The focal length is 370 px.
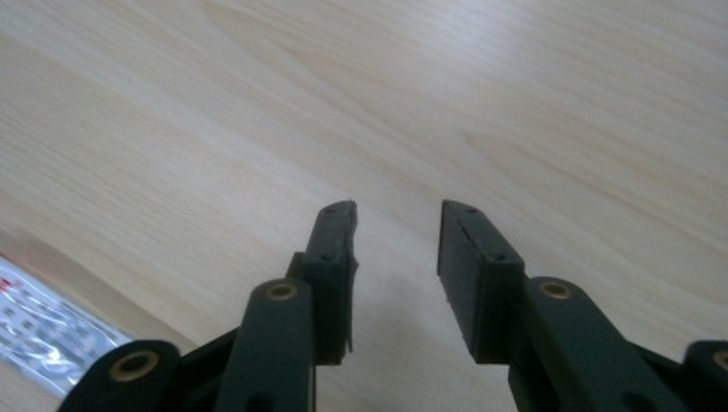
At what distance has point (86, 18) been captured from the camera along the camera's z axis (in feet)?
0.580

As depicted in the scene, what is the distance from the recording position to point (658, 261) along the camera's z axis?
150 millimetres

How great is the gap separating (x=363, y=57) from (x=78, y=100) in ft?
0.422

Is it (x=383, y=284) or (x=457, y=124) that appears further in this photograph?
(x=457, y=124)

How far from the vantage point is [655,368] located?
0.061 m

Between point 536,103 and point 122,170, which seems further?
point 536,103

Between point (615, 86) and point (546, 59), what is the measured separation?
0.036 m

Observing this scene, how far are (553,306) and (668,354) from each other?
11.2 centimetres

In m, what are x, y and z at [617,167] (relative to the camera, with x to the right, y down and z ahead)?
(0.114, -0.018, 0.166)

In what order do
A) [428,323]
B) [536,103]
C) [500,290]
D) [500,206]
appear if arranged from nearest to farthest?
[500,290] < [428,323] < [500,206] < [536,103]

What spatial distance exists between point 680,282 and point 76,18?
29.1 cm

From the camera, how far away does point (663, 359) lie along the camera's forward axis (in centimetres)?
6.2

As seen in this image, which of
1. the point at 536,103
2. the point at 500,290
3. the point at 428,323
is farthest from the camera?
the point at 536,103

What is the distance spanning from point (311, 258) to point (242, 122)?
107 millimetres

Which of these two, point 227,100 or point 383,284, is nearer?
point 383,284

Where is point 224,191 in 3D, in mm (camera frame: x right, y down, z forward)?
(-56, -6, 150)

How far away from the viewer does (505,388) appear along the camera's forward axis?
12.7cm

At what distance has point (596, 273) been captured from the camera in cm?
14.6

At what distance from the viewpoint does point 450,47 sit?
187mm

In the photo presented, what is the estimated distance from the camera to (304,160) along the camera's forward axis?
0.157m

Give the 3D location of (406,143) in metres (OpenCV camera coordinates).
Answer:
(0.019, -0.028, 0.164)

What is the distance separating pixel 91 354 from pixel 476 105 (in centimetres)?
17.9

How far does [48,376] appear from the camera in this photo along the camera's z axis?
117 mm
